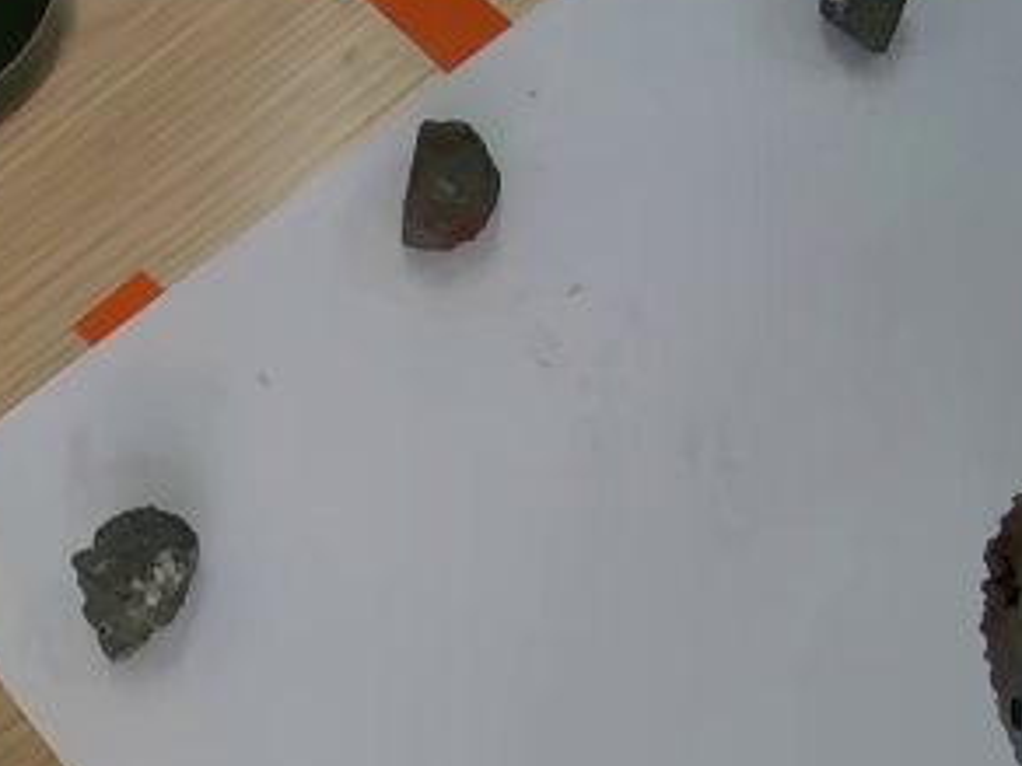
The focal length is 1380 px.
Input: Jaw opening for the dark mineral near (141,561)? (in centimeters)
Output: 2.6
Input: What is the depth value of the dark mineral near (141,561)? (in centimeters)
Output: 26.2
